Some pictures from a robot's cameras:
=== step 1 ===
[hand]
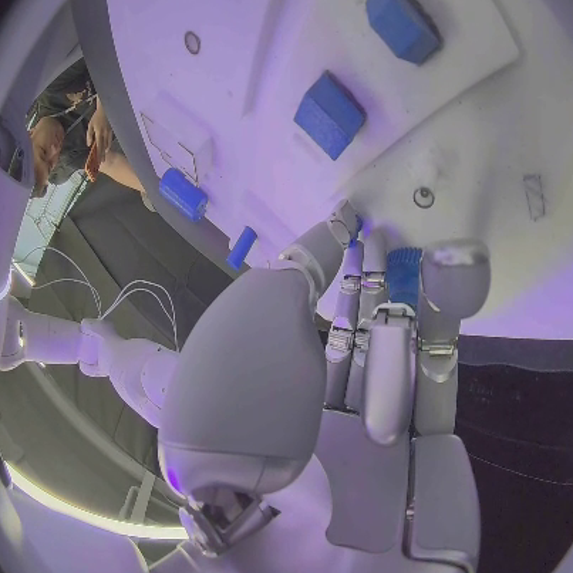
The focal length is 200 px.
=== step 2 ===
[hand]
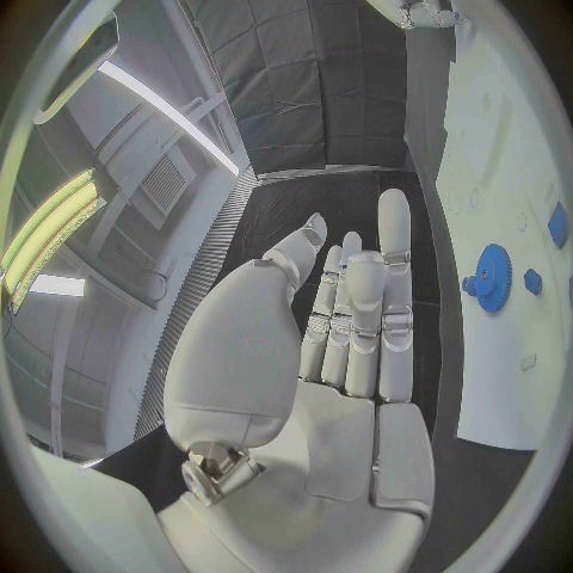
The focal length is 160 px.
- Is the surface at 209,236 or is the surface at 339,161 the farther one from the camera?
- The surface at 209,236
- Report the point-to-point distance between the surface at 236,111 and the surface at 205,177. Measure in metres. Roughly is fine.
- 1.06 metres
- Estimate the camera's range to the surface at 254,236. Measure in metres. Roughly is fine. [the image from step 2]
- 1.15 metres
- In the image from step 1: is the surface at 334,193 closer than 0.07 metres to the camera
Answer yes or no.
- No
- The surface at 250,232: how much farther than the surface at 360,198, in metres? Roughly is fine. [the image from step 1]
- 0.10 metres
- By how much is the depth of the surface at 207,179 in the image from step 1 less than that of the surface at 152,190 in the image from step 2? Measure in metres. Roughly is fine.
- 0.97 metres
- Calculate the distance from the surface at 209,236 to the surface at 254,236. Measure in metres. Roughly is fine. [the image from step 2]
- 0.56 metres
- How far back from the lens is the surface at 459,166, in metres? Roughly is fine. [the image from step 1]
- 0.06 metres
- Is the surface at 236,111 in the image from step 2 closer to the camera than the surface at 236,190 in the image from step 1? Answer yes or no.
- No
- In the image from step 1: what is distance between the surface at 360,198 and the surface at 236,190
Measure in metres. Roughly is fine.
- 0.13 metres
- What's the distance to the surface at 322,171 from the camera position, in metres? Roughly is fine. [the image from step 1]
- 0.10 metres
